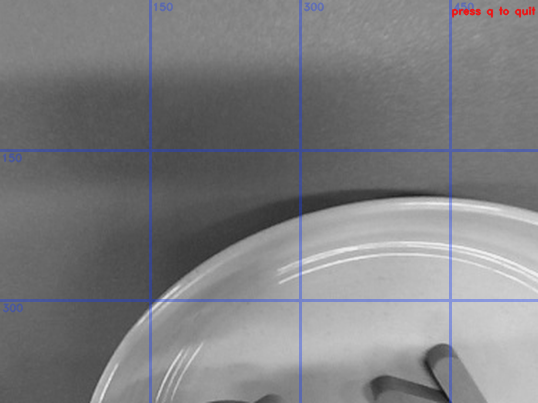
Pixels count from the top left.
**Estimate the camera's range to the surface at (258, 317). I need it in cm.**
16.9 centimeters

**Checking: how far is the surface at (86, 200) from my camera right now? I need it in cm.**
16.8 centimeters

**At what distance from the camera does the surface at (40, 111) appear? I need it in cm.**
16.3 centimeters

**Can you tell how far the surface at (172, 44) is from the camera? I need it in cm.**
15.7 centimeters

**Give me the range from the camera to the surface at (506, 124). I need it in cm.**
15.7 centimeters

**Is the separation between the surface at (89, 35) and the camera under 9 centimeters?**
no

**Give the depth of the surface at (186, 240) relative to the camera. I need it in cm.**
16.9 centimeters

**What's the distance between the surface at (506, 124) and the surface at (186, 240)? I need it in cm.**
9.8 centimeters

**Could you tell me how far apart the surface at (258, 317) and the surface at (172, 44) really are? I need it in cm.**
8.3 centimeters

